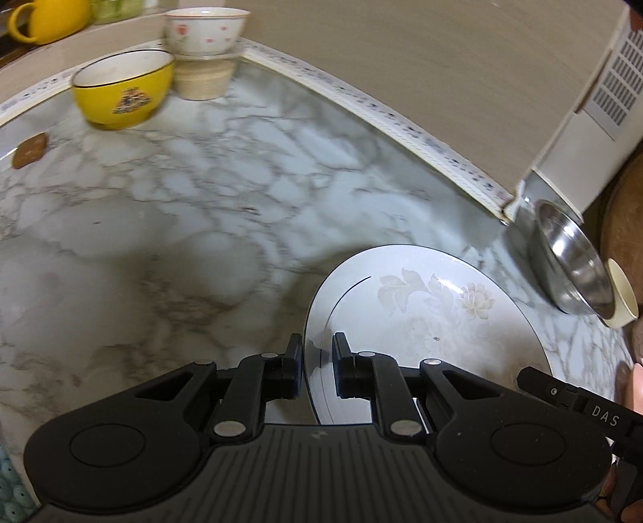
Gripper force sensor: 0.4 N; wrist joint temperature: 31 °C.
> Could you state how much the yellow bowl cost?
The photo does not show the price of the yellow bowl, so I cannot tell.
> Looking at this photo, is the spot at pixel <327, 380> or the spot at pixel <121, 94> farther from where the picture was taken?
spot at pixel <121, 94>
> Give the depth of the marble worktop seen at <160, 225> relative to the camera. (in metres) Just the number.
0.221
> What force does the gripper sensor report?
0.4 N.
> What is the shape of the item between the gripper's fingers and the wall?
Round.
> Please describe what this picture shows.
A black gripper is positioned at a white plate with a floral pattern on a marbled surface, with bowls, a metal bowl and other kitchenware around the edges.
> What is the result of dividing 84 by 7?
The result is 12.
